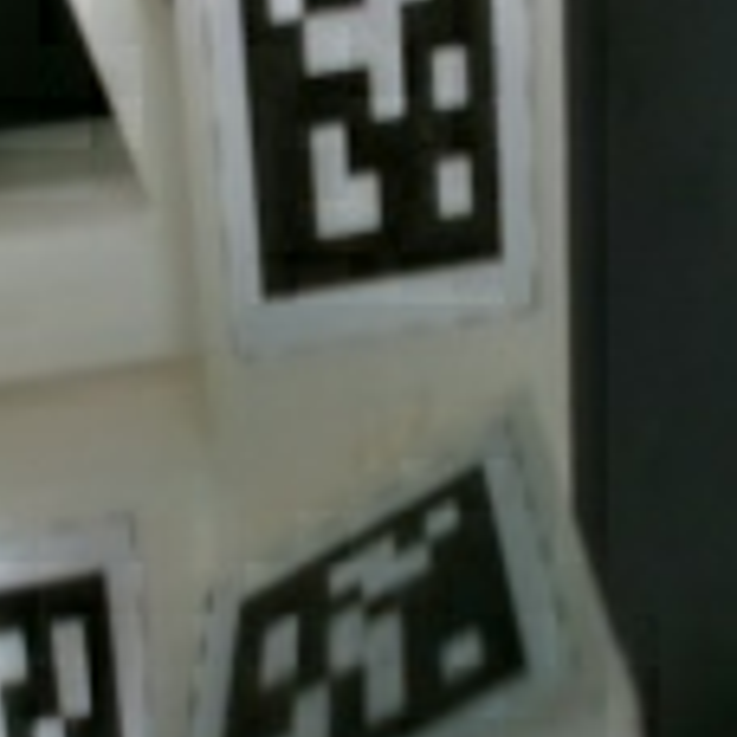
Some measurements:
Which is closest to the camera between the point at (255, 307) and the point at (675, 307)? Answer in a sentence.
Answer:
Of the point at (255, 307) and the point at (675, 307), the one in front from the camera's view is the point at (255, 307).
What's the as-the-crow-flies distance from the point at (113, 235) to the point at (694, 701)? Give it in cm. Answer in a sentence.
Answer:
A string stretched from the point at (113, 235) to the point at (694, 701) would measure 14.7 centimetres.
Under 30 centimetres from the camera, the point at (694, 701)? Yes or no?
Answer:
yes
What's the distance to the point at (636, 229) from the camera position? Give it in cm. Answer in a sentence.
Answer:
The depth of the point at (636, 229) is 18.5 centimetres.
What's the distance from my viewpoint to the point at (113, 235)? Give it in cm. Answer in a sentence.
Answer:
The point at (113, 235) lies at roughly 10.2 centimetres from the camera.
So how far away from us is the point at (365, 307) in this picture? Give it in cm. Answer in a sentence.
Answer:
Looking through the camera, the point at (365, 307) is about 9.3 centimetres away.
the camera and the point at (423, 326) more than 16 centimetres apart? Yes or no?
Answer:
no
